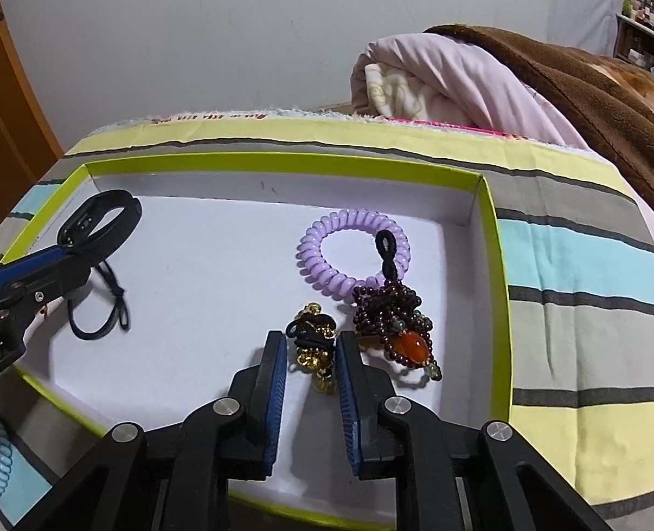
Depth to the spot at column 174, row 285, please.
[1] 3.0 centimeters
[2] 5.2 centimeters
[3] 9.1 centimeters
[4] 15.9 centimeters
=> 4
Which of the spot at column 582, row 331 or the spot at column 102, row 322 is the shorter distance from the camera?
[1] the spot at column 102, row 322
[2] the spot at column 582, row 331
=> 2
How far back from the lens is the spot at column 389, row 153?
[1] 44.4 centimeters
[2] 10.4 centimeters
[3] 21.5 centimeters
[4] 91.6 centimeters
=> 3
